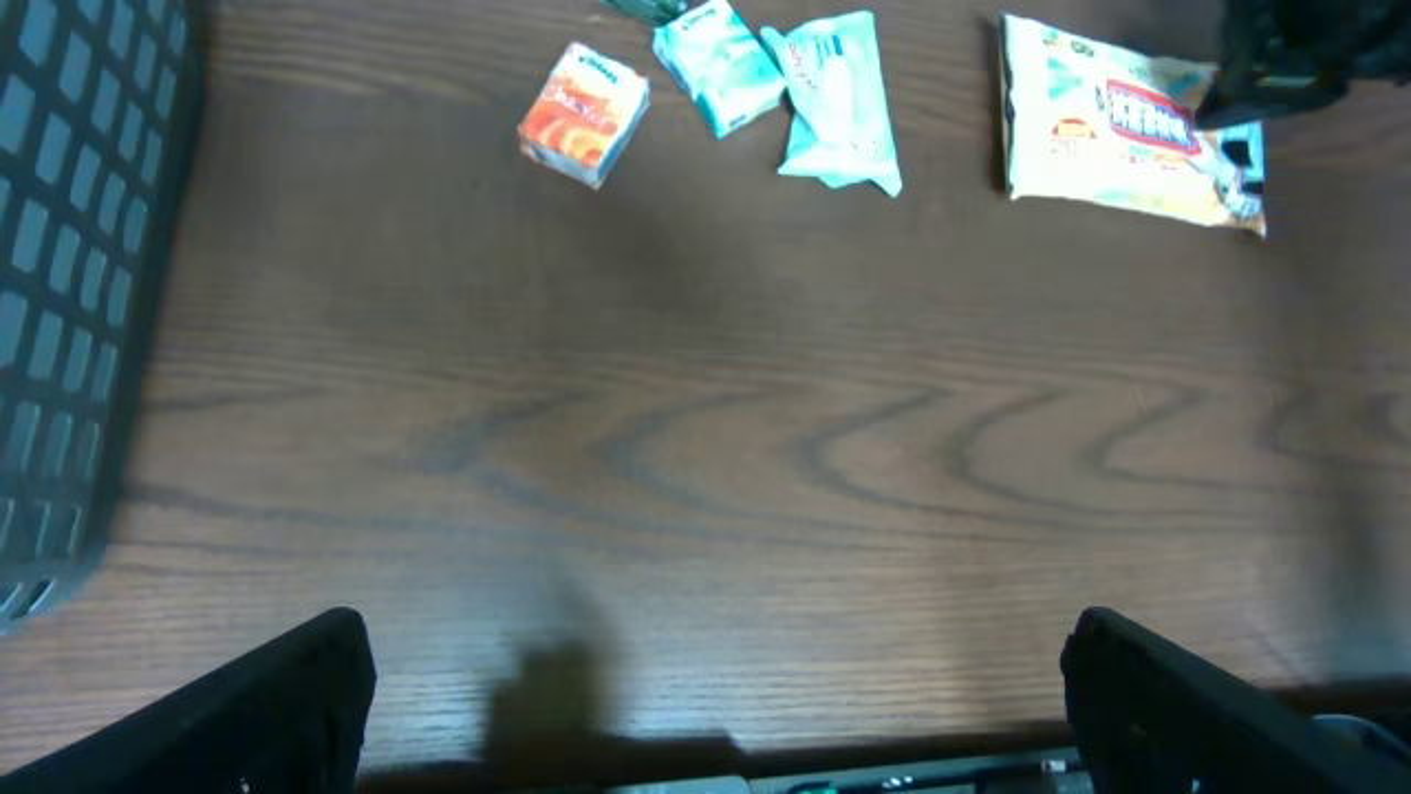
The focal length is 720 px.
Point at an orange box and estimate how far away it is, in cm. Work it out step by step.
Pixel: (589, 106)
Opposite edges: (542, 91), (628, 141)
Apparent size = √((628 − 542)² + (141 − 91)²) = 99 px
True size ≈ 5.6 cm
Depth = focal length × true size ÷ apparent size = 720 × 5.6 ÷ 99 = 40.7 cm
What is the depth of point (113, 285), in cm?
33.7
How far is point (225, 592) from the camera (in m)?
0.36
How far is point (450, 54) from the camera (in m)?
0.44
